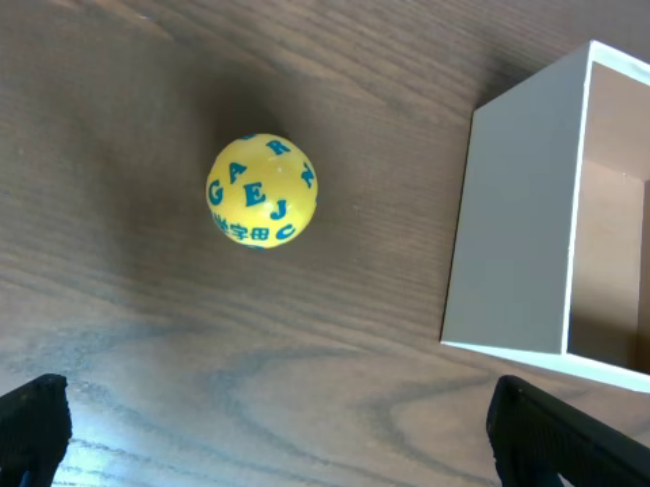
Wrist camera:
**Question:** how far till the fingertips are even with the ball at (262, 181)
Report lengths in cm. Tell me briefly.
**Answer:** Something like 15.1 cm.

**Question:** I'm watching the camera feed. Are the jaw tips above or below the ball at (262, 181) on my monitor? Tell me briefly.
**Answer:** The jaw tips appear below the ball at (262, 181) in the picture.

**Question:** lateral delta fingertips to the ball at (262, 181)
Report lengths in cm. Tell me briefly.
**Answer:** About 0.5 cm left.

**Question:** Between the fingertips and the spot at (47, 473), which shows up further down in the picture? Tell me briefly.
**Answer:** In the picture, the spot at (47, 473) appears further down.

